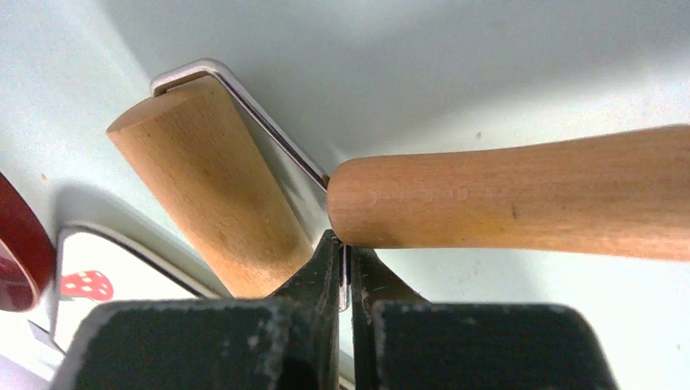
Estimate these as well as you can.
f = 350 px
Input: Range to the roller drum at (x=211, y=183) (cm)? No need to be exact. Format: JSON
Output: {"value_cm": 11}
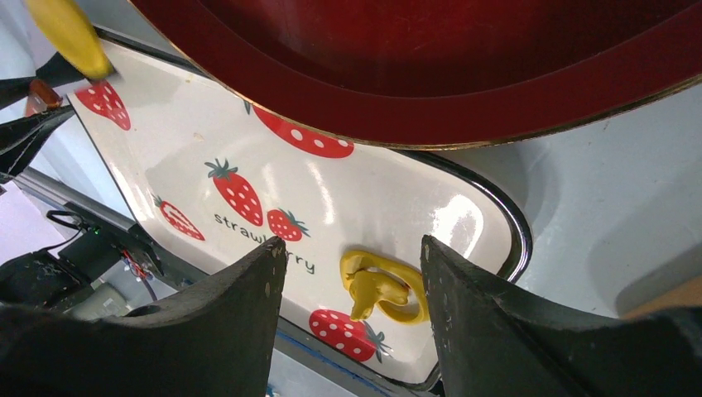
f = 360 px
Input: Range to the red plate at (x=463, y=92) (cm)? No need to be exact. Format: JSON
Output: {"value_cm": 14}
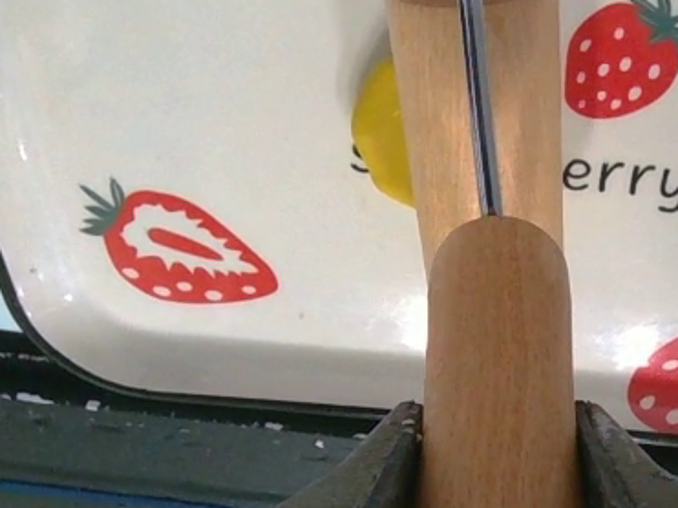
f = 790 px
Input: Range to point (x=455, y=368) (cm)? No need to be exact. Format: JSON
Output: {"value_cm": 13}
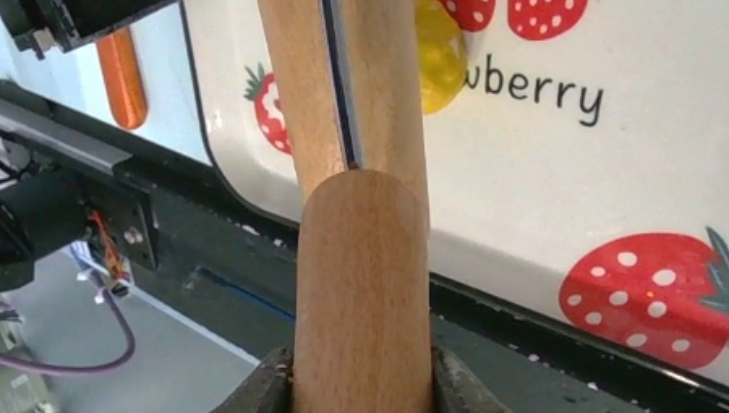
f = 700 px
Input: Range to point (x=85, y=337) (cm)? No need to be exact. Format: JSON
Output: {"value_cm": 75}
